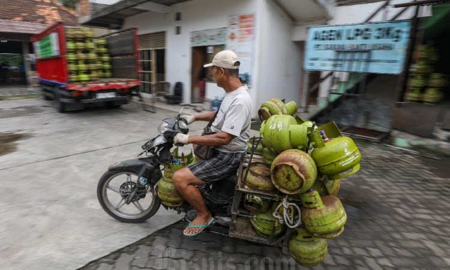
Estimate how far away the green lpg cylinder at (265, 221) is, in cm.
234.4
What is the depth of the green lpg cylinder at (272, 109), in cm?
275.4
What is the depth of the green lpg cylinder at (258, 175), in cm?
225.0
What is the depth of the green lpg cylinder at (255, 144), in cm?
284.8
